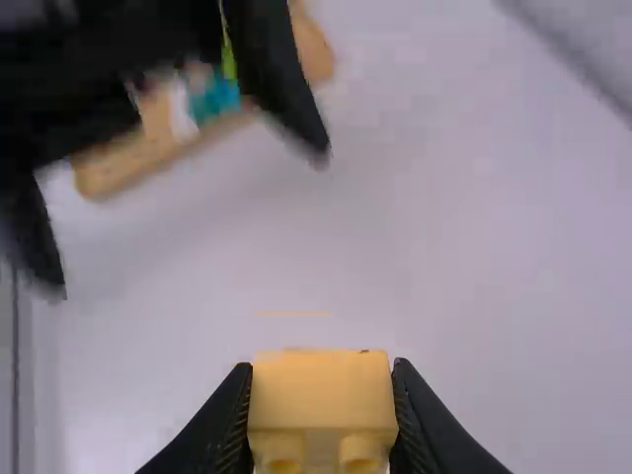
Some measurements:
Has pixel <269, 257> got more than 800 millimetres of space between it and the camera? (yes/no)
no
In this image, which is closer: pixel <352, 368> or pixel <515, 163>?
pixel <352, 368>
What's the distance to the yellow Lego block at <321, 399> from the camera position? No need to be exact.
80 millimetres
How far into the scene is pixel <37, 396>, counting from the camera? No need to be exact.
418 millimetres
From where this photo was taken, how far away is pixel <307, 423>? No need to be exact.
76 millimetres
From this vantage point, how far off is pixel <173, 142>? No need to be exact.
493 millimetres
